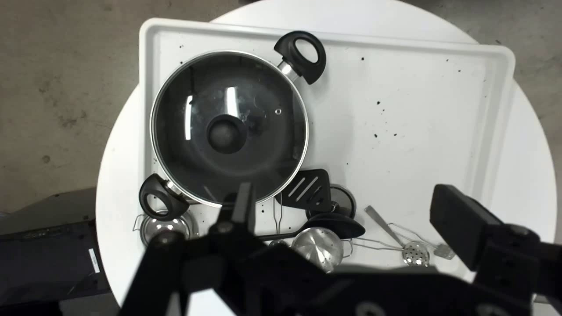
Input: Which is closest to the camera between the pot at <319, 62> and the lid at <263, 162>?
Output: Going with the pot.
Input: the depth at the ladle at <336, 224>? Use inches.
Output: 23.0 in.
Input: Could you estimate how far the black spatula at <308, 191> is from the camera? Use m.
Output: The black spatula at <308, 191> sits about 0.570 m away.
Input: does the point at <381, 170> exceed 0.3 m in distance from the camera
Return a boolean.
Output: true
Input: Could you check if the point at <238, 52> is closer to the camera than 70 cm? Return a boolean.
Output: true
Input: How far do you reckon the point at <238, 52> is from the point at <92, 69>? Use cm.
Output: approx 118.4 cm
